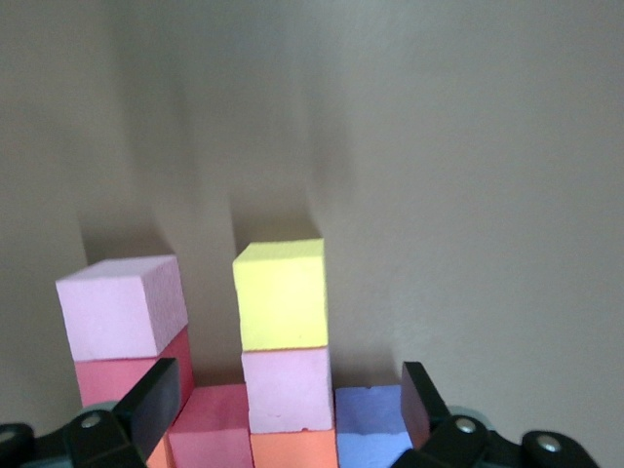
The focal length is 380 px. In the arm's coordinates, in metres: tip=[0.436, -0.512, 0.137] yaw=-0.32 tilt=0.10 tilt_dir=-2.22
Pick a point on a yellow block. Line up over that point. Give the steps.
Yellow block: at (281, 293)
Going straight down, the gripper lands at: (303, 310)
Gap right in the picture ≈ -0.014 m
Gap up in the picture ≈ 0.011 m
Picture right, in the arm's axes = (cos(yaw), sin(yaw)) = (cos(-0.32), sin(-0.32)) = (0.949, -0.315)
Picture up, in the arm's axes = (-sin(yaw), cos(yaw)) = (0.315, 0.949)
Move = gap right · picture right + gap up · picture up = -0.014 · (0.949, -0.315) + 0.011 · (0.315, 0.949) = (-0.010, 0.015) m
New position = tip + move = (0.436, -0.512) + (-0.010, 0.015) = (0.426, -0.497) m
Distance to move = √((-0.010)² + 0.015²) = 0.018 m
Lined up before moving (within 0.02 m)? 0.018 < 0.02, so yes
